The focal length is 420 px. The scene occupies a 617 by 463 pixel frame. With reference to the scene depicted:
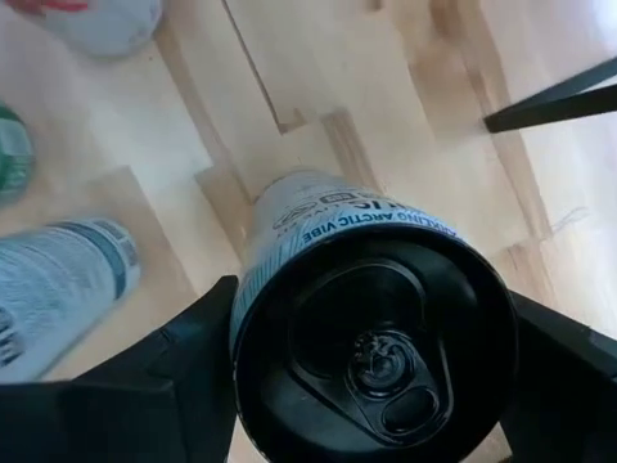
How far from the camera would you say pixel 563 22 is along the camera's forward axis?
0.255 metres

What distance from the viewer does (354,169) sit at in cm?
25.9

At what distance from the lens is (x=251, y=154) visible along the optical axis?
0.826ft

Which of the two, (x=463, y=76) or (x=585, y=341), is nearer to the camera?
(x=585, y=341)

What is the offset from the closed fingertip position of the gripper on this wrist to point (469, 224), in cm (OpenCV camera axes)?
(9.1, -2.2, 16.3)

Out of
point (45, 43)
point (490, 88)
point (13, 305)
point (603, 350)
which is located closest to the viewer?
point (603, 350)

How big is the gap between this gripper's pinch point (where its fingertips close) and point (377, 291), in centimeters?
3.2

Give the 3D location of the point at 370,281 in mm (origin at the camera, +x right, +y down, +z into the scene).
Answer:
(12, 9, 77)

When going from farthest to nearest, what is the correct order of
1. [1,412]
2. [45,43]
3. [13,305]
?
[45,43] > [13,305] > [1,412]

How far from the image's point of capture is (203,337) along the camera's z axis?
0.242ft

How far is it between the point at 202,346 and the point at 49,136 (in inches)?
8.77

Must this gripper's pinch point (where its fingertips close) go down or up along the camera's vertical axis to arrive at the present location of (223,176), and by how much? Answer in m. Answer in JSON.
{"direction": "up", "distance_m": 0.050}

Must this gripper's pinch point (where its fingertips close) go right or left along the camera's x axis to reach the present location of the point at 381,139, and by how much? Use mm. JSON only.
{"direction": "right", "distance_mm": 29}

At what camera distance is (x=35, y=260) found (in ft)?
0.514

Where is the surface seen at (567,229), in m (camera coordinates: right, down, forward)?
(0.180, -0.001, 0.279)

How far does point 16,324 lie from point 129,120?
0.147 m

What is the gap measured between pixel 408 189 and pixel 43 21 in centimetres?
20.3

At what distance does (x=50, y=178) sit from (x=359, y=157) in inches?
7.04

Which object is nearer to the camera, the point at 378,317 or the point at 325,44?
the point at 378,317

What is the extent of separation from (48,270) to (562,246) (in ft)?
0.980

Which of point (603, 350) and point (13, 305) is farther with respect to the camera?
point (13, 305)

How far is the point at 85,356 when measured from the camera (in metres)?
0.262

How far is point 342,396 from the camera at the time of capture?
0.079 m

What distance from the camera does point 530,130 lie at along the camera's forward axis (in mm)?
265

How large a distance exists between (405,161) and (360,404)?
0.204m

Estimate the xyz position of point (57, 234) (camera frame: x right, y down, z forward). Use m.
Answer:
(-0.110, 0.001, 0.189)

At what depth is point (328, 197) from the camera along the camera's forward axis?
99 millimetres
